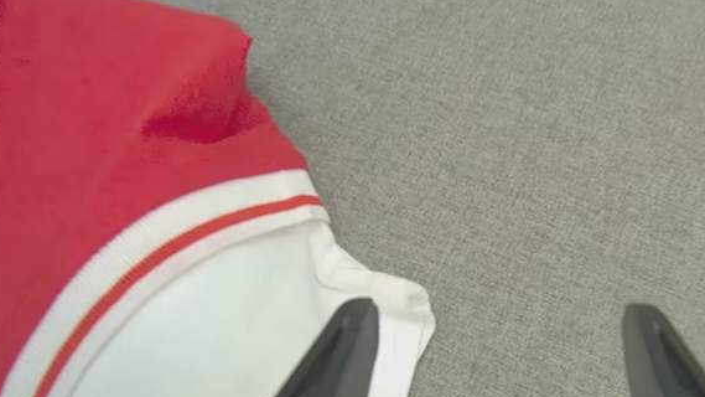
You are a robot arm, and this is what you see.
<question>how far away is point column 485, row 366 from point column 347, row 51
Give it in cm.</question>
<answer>13.6 cm</answer>
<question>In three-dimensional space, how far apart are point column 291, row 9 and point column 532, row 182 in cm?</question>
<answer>12.4 cm</answer>
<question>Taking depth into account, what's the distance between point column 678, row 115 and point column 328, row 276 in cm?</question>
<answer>14.7 cm</answer>
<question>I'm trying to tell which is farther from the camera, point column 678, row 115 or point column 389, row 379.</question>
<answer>point column 678, row 115</answer>
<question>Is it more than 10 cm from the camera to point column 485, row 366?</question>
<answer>yes</answer>
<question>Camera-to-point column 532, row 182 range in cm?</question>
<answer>20.4 cm</answer>
